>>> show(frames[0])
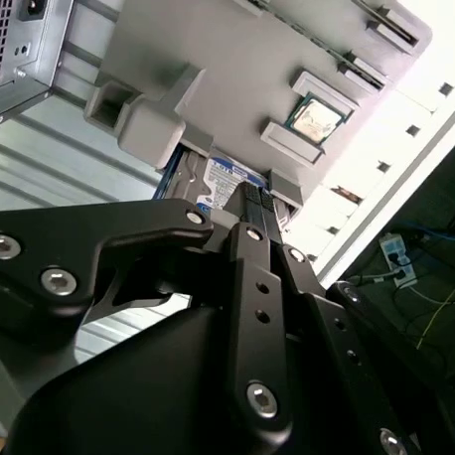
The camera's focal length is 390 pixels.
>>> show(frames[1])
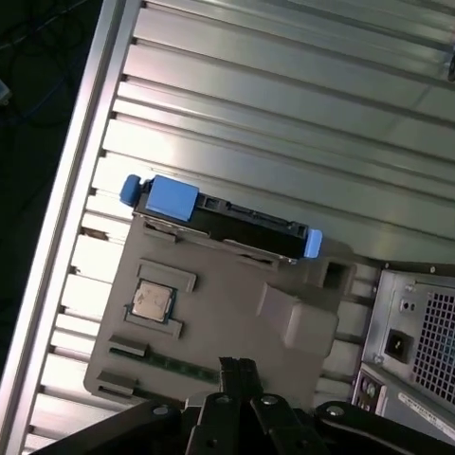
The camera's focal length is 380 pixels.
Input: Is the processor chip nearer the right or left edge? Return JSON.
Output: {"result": "left"}
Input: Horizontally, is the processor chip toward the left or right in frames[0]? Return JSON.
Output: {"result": "right"}
